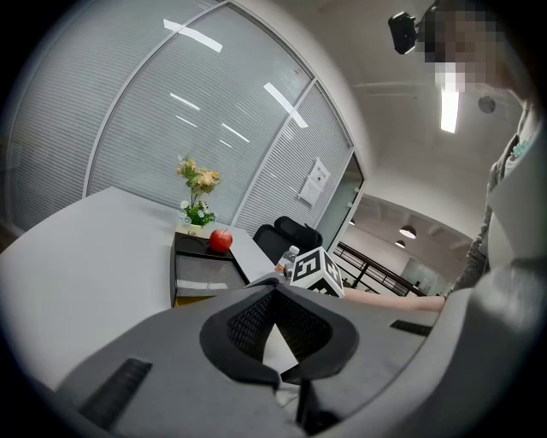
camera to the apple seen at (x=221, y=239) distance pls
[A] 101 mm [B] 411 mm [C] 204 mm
B
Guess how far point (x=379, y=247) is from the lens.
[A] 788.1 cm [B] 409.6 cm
B
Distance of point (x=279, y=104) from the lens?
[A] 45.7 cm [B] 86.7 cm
B
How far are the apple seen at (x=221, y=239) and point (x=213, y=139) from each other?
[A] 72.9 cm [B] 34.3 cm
A
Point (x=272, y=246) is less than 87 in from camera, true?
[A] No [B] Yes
B
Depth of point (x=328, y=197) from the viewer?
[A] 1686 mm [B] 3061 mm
A
